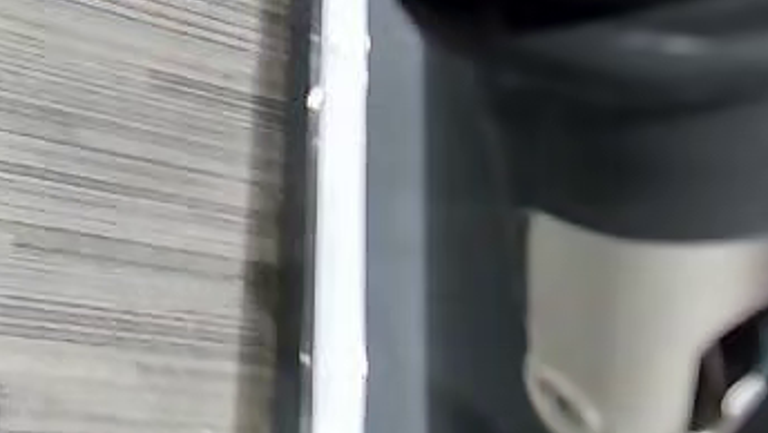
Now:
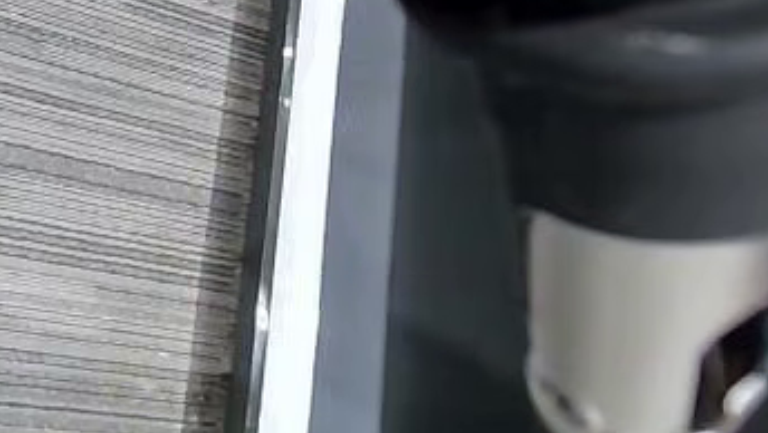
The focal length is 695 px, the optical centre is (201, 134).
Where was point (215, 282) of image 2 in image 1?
[253, 355]
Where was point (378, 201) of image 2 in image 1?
[411, 271]
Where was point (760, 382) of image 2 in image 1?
on the gripper
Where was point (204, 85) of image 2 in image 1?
[230, 160]
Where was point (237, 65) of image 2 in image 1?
[260, 138]
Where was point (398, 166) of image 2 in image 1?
[427, 235]
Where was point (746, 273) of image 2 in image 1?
on the gripper
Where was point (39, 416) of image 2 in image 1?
out of view
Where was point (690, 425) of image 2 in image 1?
on the gripper
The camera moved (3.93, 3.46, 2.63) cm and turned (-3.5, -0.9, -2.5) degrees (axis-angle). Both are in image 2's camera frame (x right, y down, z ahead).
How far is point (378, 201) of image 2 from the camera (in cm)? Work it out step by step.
Same point in image 1: (411, 271)
Lens distortion: small
Corrected for the turn = (411, 271) rotated by (3.5, 0.9, 2.5) degrees = (415, 237)
Disparity in x = 415 − 378 = 37 px
Pixels from centre = 415 − 201 = 214 px
Depth = (focal length × move right − pixels from centre × move ahead) ÷ disparity = (695 × 3.93 − 214 × 2.63) ÷ 37 = (2731.35 − 562.82) ÷ 37 = 2168.53 ÷ 37 = 58.6 cm
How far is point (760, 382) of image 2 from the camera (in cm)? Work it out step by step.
Same point in image 1: it moves with the camera, so can't triangulate
Depth by eye ≈ 4.8 cm
